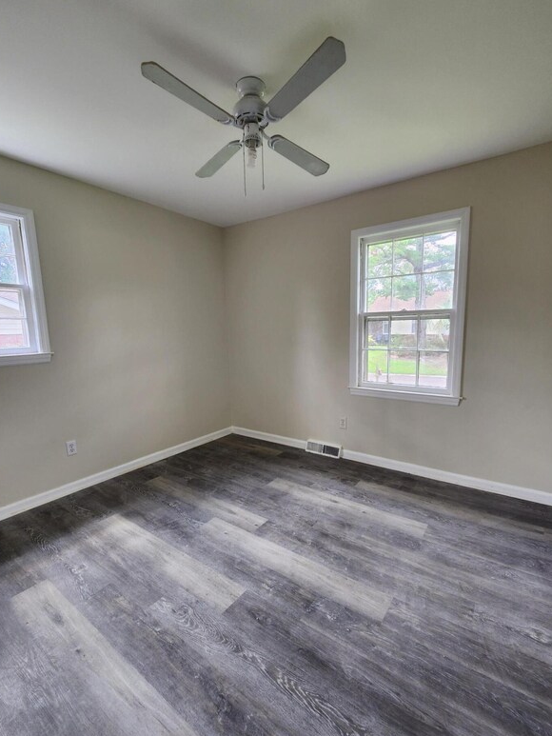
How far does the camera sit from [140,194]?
3.13 meters

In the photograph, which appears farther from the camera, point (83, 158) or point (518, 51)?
point (83, 158)

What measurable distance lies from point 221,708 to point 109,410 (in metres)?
2.51

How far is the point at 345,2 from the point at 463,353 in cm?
230

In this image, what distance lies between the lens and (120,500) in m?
2.66

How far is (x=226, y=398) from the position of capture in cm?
439

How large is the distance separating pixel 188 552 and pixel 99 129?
267 cm

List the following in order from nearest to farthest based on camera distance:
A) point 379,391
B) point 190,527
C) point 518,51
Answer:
point 518,51 < point 190,527 < point 379,391

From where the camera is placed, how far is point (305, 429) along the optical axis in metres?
3.74

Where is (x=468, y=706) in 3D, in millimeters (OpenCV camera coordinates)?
(711, 1252, 1156)

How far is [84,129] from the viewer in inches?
82.6

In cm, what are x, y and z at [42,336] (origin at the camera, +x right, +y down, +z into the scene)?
(-185, -24, 262)

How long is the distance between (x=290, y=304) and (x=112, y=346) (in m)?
1.87

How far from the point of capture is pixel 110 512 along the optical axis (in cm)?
248

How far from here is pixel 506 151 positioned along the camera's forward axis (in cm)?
247

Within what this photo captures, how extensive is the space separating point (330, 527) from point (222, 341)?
2.71 m

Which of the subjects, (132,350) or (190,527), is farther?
(132,350)

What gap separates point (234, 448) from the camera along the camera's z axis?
150 inches

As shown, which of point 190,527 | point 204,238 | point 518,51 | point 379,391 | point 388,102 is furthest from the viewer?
point 204,238

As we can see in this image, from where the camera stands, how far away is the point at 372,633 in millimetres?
1447

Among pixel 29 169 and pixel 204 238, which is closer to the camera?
pixel 29 169

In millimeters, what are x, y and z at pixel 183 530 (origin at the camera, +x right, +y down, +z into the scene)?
(-645, 1139, 2237)

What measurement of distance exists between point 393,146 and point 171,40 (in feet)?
4.99
